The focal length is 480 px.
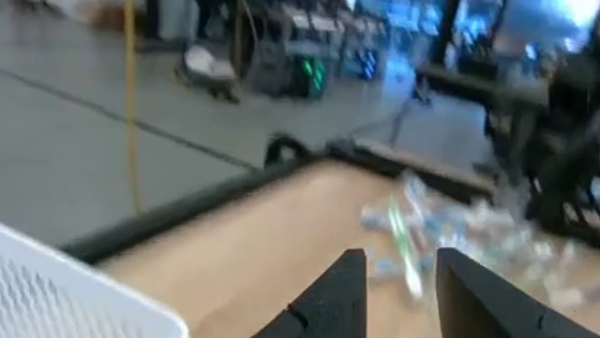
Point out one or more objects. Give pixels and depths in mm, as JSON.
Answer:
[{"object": "white basket", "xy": [2, 302], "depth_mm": 313}]

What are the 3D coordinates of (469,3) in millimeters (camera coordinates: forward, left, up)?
(1222, -449, 440)

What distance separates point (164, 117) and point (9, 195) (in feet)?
5.33

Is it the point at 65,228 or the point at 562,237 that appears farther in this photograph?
the point at 65,228

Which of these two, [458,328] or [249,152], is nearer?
[458,328]

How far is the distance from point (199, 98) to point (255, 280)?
13.872 feet

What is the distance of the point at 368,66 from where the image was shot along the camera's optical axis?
534.8 cm

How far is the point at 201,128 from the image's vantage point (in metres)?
3.74

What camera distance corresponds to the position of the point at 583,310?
47.6 centimetres

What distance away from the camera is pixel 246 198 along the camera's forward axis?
1.998 feet

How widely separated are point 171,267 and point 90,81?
4367 millimetres

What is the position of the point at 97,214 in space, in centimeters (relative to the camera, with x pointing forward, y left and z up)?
(225.5, 91.0, -20.7)

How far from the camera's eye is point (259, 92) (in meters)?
5.08

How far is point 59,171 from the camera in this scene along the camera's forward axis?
102.79 inches

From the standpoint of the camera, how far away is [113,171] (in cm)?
272.3

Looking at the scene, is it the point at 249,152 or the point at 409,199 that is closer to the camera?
the point at 409,199

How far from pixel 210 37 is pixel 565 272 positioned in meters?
4.98

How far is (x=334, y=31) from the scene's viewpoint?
5.25m
